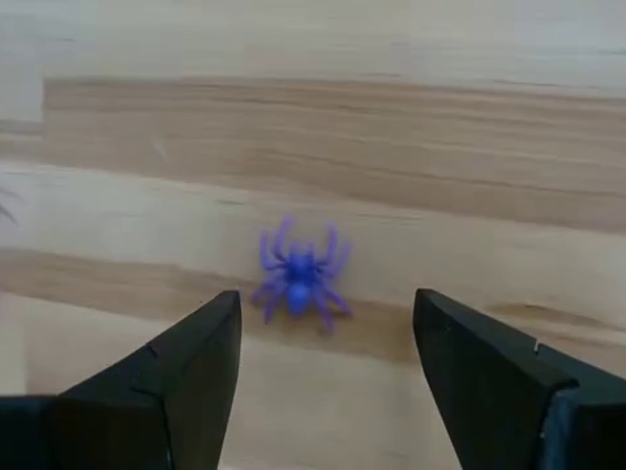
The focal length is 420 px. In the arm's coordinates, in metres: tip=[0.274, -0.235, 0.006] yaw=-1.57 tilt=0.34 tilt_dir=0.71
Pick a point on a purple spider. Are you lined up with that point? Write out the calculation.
Purple spider: pixel (304, 273)
Where the gripper would land: (341, 293)
Error right in the picture: about -0.011 m
Error up in the picture: about 0.006 m
Picture right, in the arm's axes = (cos(yaw), sin(yaw)) = (cos(-1.57), sin(-1.57)) = (0.001, -1.000)
Picture up, in the arm's axes = (-sin(yaw), cos(yaw)) = (1.000, 0.001)
Move = error right * picture right + error up * picture up = -0.011 * (0.001, -1.000) + 0.006 * (1.000, 0.001) = (0.006, 0.011) m
Target = tip + move = (0.274, -0.235) + (0.006, 0.011) = (0.280, -0.224) m
Distance to move = sqrt(0.006^2 + 0.011^2) = 0.013 m
Lined up (within 0.02 m)? 0.013 < 0.02, so yes
